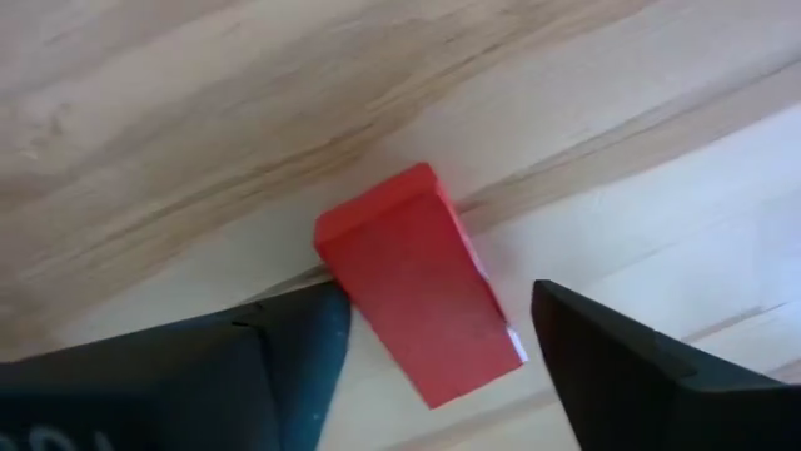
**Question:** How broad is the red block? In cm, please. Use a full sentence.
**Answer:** The real width of the red block is roughly 3.0 centimetres.

